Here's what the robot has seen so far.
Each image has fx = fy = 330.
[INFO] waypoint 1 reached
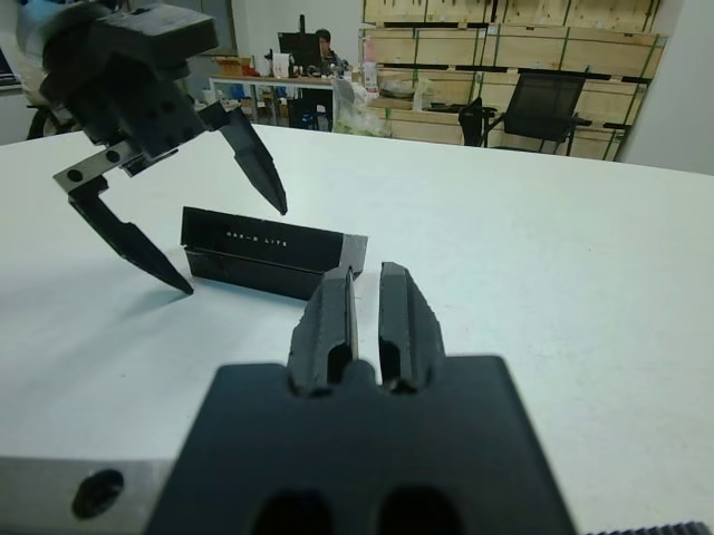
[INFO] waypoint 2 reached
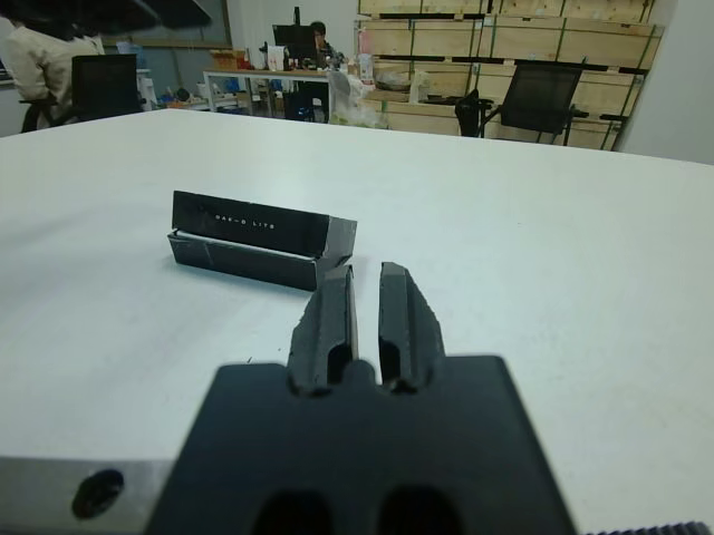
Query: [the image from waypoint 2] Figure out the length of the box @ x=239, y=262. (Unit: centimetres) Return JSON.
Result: {"estimate_cm": 12.4}
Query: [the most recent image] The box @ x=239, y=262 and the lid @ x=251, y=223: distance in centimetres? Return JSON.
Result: {"estimate_cm": 2.7}
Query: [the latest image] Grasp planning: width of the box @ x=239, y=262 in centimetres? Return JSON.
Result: {"estimate_cm": 4.8}
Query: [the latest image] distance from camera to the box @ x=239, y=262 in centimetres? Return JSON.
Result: {"estimate_cm": 22.0}
